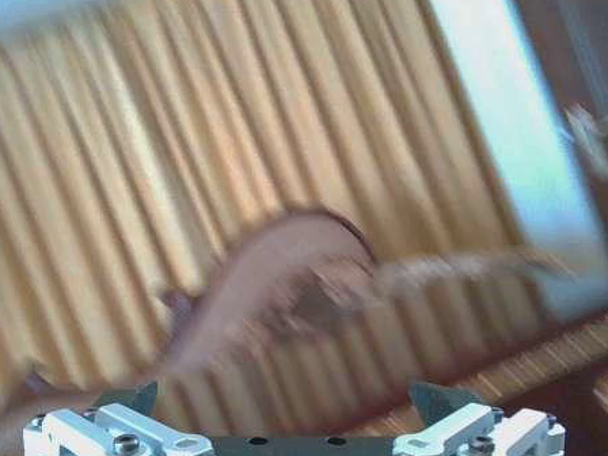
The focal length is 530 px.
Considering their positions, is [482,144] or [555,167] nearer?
[555,167]

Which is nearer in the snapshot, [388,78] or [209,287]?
[209,287]

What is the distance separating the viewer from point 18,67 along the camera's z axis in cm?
244.9

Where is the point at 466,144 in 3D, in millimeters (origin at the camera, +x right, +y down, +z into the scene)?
(824, -423, 2832)

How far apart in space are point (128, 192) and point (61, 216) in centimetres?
33.3

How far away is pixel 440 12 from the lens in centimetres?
238.0

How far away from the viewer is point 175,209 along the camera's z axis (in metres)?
2.494

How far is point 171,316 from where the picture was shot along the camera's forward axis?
1.958 m

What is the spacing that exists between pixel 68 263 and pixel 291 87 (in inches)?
54.47

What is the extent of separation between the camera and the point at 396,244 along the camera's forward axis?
2.717 metres

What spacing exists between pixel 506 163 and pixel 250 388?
1.440m

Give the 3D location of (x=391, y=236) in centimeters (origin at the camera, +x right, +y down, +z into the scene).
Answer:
(43.4, 4.7, 271.6)

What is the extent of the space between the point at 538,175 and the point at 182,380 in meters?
1.557

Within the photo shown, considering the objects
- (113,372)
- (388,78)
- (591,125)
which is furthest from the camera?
(388,78)

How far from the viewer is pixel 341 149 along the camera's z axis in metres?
2.720

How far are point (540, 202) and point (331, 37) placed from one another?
1.306 m

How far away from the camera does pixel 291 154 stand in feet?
8.784

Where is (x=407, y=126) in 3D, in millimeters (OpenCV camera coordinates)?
(520, -509, 2790)

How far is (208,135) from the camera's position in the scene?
261.9cm

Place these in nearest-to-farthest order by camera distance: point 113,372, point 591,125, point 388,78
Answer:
point 591,125
point 113,372
point 388,78

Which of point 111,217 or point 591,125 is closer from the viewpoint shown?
point 591,125

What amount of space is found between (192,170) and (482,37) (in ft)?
4.492

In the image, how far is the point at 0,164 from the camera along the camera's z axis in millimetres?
2390
